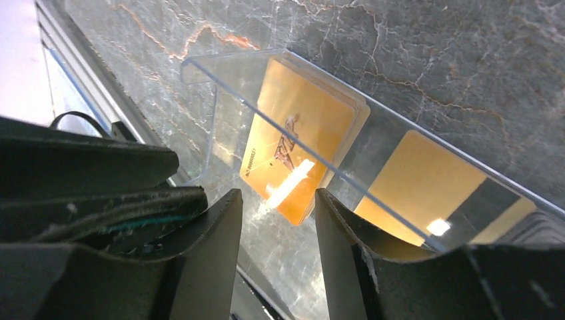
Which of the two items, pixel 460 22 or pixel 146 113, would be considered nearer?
pixel 460 22

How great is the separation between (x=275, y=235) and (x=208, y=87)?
0.411ft

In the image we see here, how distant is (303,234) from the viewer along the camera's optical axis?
0.674 feet

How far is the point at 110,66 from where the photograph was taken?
1.017 ft

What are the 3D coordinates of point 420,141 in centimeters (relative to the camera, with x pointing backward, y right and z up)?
(-12.8, 6.3, 0.9)

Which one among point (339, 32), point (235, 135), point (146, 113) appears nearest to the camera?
point (339, 32)

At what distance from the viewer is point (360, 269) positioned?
6.2cm

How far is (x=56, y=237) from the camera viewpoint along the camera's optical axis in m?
0.066

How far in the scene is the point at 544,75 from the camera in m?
0.096

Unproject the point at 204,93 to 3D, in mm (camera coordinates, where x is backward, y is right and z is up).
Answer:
(-219, -58, 52)

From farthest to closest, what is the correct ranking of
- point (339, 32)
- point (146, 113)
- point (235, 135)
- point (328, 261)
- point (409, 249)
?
point (146, 113)
point (235, 135)
point (339, 32)
point (328, 261)
point (409, 249)

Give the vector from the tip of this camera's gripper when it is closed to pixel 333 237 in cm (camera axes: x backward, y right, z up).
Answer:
(5.6, 1.8, -0.8)

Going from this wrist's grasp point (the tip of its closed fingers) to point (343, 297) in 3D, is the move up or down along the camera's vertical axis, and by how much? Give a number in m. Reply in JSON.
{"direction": "down", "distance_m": 0.020}

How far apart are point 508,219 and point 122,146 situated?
15.4cm

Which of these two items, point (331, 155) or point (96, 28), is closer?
point (331, 155)

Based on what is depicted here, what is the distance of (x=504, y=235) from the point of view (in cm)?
12.1

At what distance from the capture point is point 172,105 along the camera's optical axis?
0.841 ft

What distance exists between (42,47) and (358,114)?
1.707 ft

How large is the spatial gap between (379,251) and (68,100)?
1.727 ft

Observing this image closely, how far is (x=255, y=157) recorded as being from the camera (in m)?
0.187

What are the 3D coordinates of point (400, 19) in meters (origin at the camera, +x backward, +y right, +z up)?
(-0.117, 0.049, 0.058)

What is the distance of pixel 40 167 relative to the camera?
0.082 m

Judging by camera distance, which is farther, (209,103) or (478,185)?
(209,103)

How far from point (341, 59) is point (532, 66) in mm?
73

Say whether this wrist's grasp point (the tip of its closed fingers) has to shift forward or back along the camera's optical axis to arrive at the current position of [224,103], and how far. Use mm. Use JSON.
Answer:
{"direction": "forward", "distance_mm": 59}

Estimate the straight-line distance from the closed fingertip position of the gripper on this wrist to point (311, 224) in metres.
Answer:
0.058
